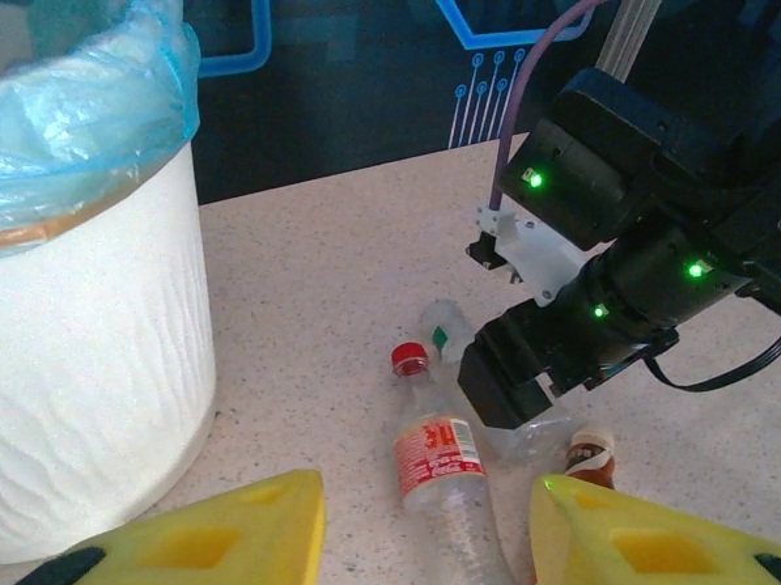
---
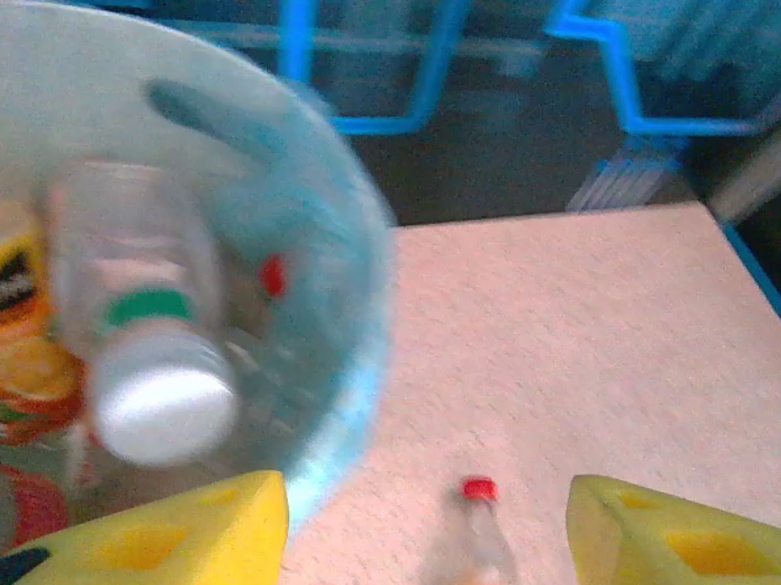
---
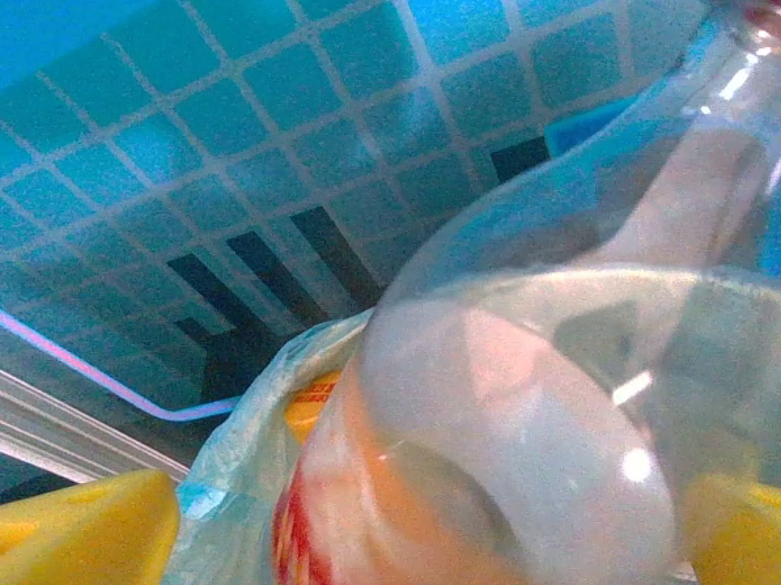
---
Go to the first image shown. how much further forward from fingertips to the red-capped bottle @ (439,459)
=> 7.7 inches
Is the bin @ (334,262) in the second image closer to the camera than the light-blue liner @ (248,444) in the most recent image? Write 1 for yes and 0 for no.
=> 0
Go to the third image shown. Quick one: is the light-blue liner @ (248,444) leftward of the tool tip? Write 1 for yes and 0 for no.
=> 1
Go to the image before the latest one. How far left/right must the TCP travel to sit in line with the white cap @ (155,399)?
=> 3.1 inches to the left
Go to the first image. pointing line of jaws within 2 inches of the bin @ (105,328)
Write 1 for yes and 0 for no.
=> 0
